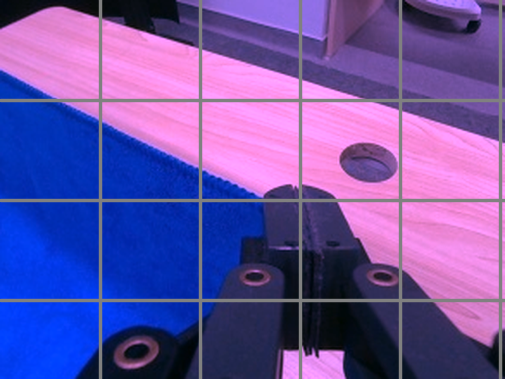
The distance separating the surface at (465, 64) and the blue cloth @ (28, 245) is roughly 165 cm.
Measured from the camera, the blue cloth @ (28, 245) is 27 cm away.
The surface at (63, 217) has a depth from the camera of 25 cm.
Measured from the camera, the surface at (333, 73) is 148 cm away.
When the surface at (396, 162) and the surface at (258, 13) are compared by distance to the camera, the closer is the surface at (396, 162).
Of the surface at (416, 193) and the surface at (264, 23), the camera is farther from the surface at (264, 23).
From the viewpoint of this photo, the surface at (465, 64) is 146 cm away.
